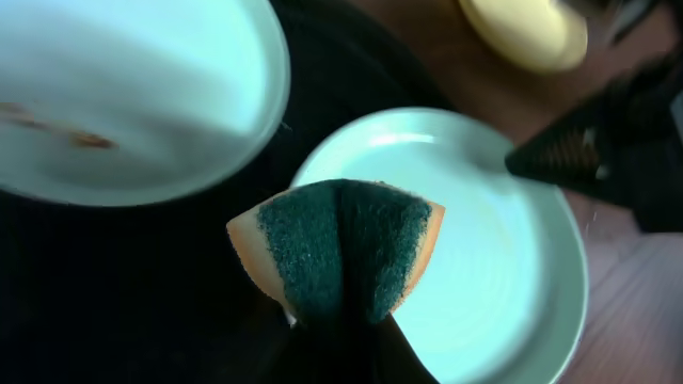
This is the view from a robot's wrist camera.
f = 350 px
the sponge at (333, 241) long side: 4.6 centimeters
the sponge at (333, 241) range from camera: 7.8 centimeters
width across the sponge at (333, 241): 3.2 centimeters
